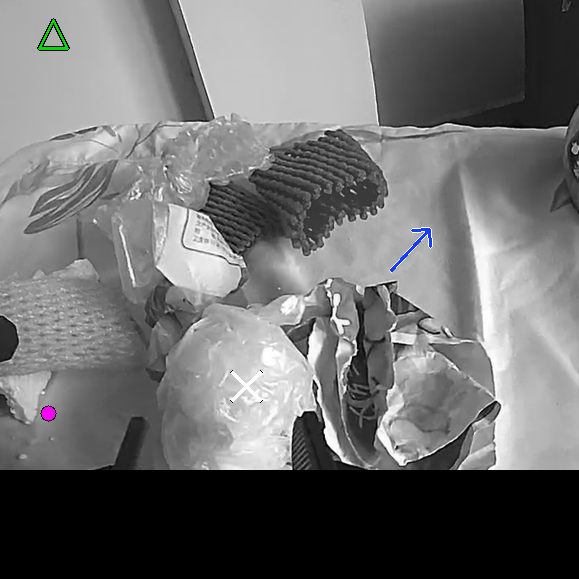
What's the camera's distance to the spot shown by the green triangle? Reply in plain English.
The z-distance from the camera to the spot shown by the green triangle is 26.9 inches.
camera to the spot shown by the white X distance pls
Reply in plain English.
Along the camera's viewing axis, the spot shown by the white X is 5.7 inches out.
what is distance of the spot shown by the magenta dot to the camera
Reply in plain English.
The z-distance from the camera to the spot shown by the magenta dot is 8.2 inches.
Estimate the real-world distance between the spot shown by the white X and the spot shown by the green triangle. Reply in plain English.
From the spot shown by the white X to the spot shown by the green triangle it is 28.9 inches.
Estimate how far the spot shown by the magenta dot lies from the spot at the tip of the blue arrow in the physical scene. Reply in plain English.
The direct distance between the spot at the tip of the blue arrow and the spot shown by the magenta dot works out to 8.4 inches.
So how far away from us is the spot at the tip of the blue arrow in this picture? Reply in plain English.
Along the camera's viewing axis, the spot at the tip of the blue arrow is 10.3 inches out.
